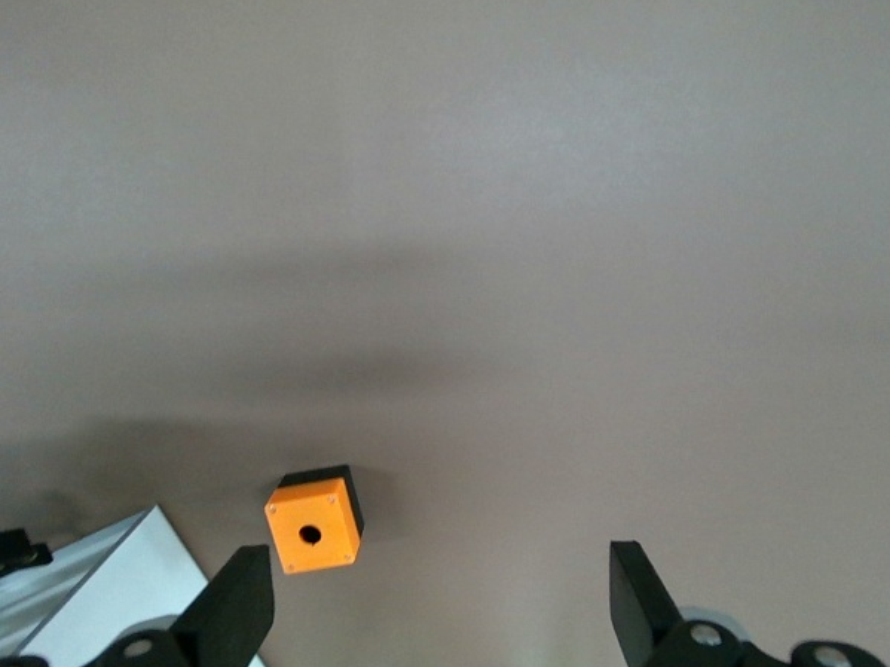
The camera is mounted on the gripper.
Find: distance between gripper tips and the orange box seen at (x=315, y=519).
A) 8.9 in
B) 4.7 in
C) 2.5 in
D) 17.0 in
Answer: D)
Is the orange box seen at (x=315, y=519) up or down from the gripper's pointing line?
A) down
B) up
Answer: A)
